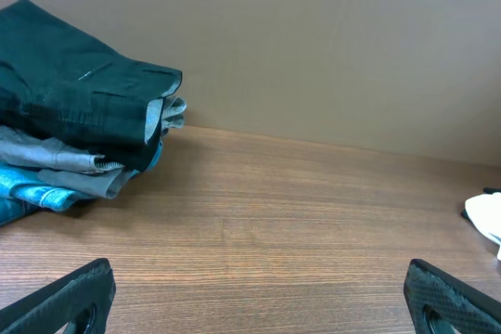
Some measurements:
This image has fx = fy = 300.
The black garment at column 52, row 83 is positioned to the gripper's left.
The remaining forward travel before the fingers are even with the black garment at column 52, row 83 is 0.223 m.
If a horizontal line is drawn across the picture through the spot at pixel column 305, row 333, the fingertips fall above it.
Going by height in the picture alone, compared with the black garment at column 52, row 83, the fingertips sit lower.
